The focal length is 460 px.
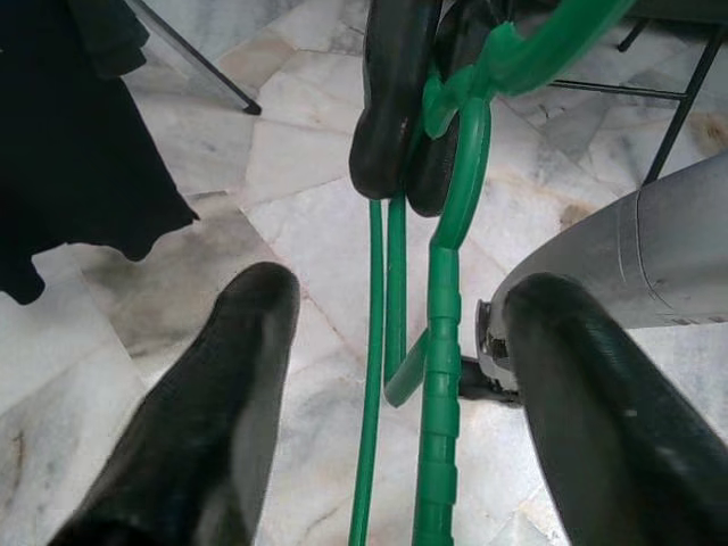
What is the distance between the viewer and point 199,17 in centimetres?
105.6

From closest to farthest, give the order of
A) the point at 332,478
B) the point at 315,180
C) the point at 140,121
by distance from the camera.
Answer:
the point at 140,121 < the point at 332,478 < the point at 315,180

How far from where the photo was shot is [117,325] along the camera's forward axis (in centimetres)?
76.5

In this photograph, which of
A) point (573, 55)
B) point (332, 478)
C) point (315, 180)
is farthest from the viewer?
point (315, 180)

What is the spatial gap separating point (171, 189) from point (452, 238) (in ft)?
2.23

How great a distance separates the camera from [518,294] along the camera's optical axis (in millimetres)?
94

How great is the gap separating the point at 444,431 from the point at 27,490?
821 millimetres

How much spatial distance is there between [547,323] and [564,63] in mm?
44

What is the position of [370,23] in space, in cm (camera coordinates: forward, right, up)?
(11.7, 0.1, 6.6)

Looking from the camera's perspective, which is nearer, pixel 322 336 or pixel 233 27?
pixel 322 336

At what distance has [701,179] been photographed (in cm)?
22.2

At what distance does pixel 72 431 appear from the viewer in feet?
2.29

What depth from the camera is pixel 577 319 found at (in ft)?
0.26

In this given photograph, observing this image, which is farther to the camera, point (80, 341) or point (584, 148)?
point (584, 148)

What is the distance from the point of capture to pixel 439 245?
0.10 metres

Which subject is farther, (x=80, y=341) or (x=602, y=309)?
(x=80, y=341)

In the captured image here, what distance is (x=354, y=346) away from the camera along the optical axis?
757 mm

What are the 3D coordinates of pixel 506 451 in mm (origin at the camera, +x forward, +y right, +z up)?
(695, 217, -268)

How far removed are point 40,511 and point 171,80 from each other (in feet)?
2.71

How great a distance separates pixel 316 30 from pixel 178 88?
344 mm

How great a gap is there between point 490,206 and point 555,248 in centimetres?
58.2

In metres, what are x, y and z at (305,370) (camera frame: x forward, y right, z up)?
(0.740, -0.096, -0.153)

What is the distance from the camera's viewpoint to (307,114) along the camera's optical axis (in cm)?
95.0
